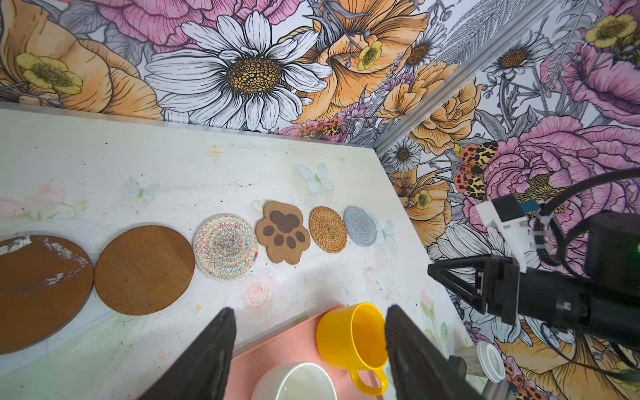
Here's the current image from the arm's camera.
Would a 24 centimetres advance of the TCP along its approach vector fall short of the plain brown disc near (145, 264)?
nope
I need to know whether the whitish woven round near (225, 243) is less than 13 centimetres from the hand's fingertips.
nope
Relative to my fingertips, how far to the side is the plain brown disc near (145, 264)? Answer in cm. Answer in a sentence.
Taken left-right from the claw, the plain brown disc near (145, 264) is located 21.9 centimetres to the left.
